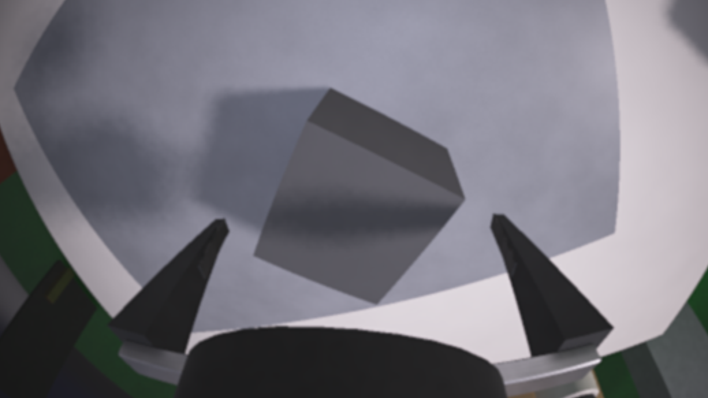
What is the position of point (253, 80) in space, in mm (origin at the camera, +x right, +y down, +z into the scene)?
(-49, -56, 142)

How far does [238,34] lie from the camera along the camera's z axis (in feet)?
0.426

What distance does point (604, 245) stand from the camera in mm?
177

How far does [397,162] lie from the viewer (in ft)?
0.362

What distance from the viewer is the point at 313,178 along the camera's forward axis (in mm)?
115

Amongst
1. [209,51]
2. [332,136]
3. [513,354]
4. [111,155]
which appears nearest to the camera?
[332,136]

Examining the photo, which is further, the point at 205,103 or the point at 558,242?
the point at 558,242

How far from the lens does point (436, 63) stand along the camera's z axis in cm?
13.0

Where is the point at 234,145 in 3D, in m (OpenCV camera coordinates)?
(-0.064, -0.028, 0.162)

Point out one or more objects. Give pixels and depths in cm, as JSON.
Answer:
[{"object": "block", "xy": [358, 200], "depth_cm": 11.8}]

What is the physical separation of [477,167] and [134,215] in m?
0.232

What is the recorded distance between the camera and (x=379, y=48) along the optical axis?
5.07 inches

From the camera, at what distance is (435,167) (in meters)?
0.124

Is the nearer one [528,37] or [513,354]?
[528,37]

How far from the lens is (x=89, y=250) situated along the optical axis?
0.240m

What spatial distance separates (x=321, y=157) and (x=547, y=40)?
114mm

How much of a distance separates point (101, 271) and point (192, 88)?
0.243 m

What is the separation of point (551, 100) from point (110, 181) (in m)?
0.280
